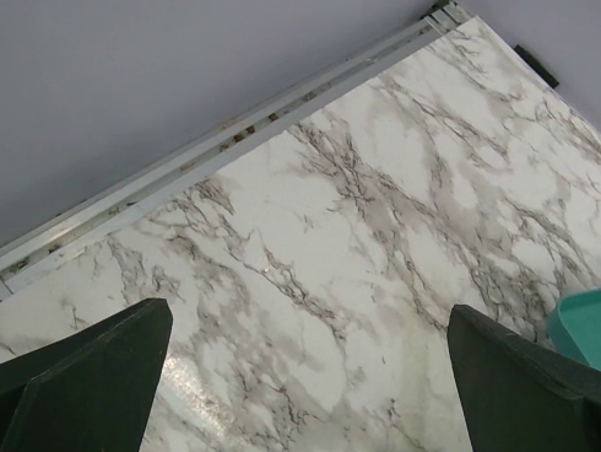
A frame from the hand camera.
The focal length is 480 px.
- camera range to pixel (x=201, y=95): 0.439 meters
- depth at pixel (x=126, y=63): 0.346 meters
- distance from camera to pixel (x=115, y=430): 0.112 meters
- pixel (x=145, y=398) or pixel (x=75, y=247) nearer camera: Pixel (x=145, y=398)
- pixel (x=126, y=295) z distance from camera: 0.362 meters
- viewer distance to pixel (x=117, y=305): 0.357 meters
